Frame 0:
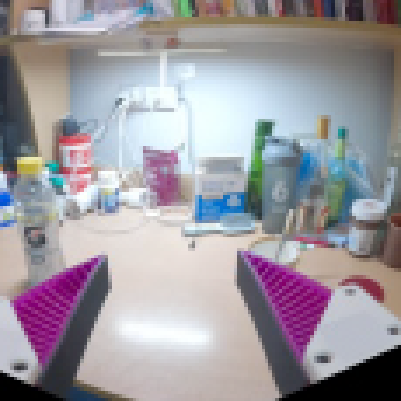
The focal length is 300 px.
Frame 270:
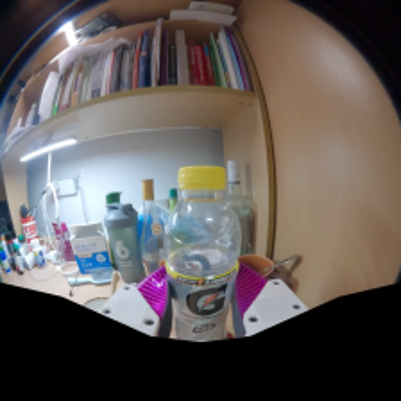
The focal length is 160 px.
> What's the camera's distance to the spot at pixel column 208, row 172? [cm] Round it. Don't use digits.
Nine centimetres.
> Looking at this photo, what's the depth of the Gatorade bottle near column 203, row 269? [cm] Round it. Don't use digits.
Nine centimetres.
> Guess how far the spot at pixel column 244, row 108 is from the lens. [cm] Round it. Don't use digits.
Thirty-seven centimetres.
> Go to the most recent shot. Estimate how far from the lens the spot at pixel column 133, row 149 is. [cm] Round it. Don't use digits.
Sixty-two centimetres.
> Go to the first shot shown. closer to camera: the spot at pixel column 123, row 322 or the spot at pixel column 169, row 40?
The spot at pixel column 123, row 322.
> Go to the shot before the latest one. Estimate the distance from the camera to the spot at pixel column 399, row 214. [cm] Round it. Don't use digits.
Fifty-nine centimetres.
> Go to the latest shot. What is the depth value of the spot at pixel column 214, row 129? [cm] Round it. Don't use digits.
Sixty-eight centimetres.
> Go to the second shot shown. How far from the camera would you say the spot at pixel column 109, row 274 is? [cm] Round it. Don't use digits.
Thirty-seven centimetres.
